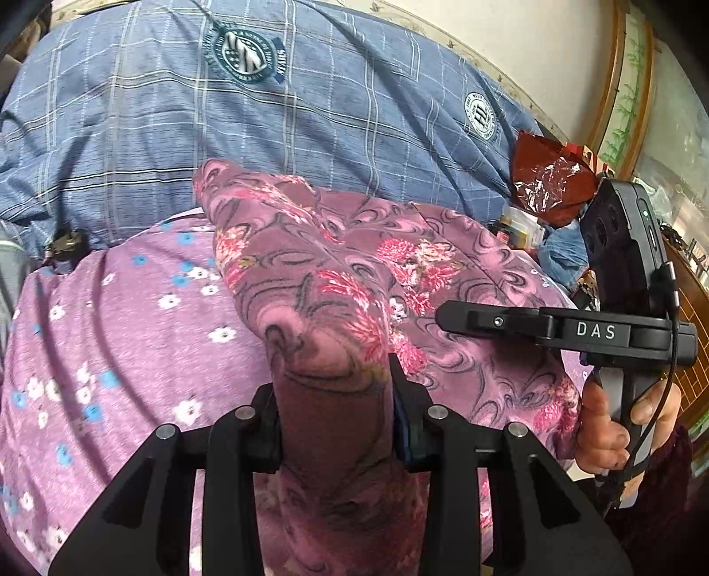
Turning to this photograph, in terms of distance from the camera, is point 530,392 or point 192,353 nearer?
point 530,392

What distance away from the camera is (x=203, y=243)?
32.1 cm

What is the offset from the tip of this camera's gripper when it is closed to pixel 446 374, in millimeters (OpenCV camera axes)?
(55, 10, 1)

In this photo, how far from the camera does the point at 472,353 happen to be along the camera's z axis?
0.459 ft

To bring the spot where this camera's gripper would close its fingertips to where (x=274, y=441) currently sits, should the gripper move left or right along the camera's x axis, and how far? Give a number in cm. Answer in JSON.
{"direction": "left", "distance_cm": 2.0}

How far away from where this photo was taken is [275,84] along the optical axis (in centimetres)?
31.5

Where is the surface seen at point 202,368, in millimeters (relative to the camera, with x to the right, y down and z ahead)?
(-118, 67, 204)

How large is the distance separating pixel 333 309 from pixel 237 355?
6.65 inches

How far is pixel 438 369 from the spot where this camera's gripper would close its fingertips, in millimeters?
52

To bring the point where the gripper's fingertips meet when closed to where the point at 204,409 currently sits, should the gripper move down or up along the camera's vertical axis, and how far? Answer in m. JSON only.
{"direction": "down", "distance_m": 0.056}

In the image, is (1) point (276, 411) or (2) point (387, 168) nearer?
(1) point (276, 411)

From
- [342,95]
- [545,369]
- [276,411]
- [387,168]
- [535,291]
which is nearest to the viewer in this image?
[276,411]

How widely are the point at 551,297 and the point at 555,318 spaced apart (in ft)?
1.580

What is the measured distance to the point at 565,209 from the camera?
54.0 cm

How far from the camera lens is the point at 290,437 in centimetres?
7.6

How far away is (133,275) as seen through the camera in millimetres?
259

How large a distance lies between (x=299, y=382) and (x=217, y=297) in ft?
0.747

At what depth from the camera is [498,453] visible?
0.197 ft

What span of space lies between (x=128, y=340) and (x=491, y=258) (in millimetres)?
314

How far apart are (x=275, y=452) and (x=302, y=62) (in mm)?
475

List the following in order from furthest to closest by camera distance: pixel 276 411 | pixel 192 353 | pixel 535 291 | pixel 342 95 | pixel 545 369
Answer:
pixel 342 95 > pixel 192 353 > pixel 535 291 > pixel 545 369 > pixel 276 411

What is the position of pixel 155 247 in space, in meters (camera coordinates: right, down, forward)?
(-0.247, -0.056, 0.300)

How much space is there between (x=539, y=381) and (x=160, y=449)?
181mm

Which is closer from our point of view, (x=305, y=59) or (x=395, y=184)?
(x=305, y=59)

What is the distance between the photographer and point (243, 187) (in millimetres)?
148

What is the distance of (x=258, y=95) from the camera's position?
0.312 m

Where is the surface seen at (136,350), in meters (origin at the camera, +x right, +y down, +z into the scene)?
(-0.187, 0.055, 0.194)
